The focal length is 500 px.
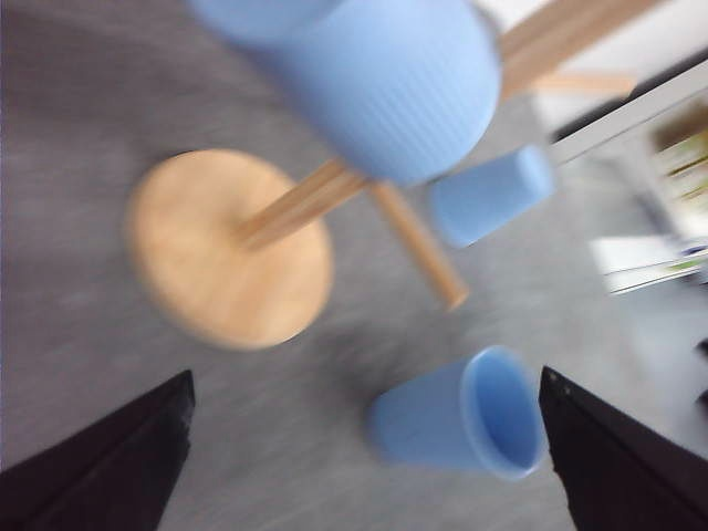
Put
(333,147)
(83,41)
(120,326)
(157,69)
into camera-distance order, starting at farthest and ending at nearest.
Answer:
(157,69), (83,41), (120,326), (333,147)

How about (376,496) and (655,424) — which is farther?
(655,424)

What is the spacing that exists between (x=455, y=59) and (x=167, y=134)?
0.268 meters

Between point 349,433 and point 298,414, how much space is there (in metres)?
0.047

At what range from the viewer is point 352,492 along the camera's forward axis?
0.362 metres

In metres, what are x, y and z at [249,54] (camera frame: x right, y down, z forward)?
(-0.031, -0.054, 0.131)

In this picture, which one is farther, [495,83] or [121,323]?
[121,323]

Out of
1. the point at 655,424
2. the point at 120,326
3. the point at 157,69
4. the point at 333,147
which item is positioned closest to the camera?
the point at 333,147

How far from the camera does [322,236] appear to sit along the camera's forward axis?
41.1 cm

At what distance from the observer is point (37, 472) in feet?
0.262

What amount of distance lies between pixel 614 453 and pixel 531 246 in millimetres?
628

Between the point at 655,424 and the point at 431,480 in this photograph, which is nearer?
the point at 431,480

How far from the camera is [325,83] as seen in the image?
0.466ft

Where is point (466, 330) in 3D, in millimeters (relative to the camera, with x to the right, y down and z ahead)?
(102, 68, 522)

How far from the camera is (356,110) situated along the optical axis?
15.7 cm

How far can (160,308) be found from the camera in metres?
0.316

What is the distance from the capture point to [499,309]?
58.0 centimetres

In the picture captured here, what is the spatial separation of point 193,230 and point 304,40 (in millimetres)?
237

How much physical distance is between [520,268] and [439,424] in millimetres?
363

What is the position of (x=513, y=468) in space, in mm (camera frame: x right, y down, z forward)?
(93, 131, 323)

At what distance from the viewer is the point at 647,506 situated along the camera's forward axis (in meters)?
0.083

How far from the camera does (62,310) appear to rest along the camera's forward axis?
0.917 feet

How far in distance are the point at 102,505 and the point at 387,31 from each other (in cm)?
12.4
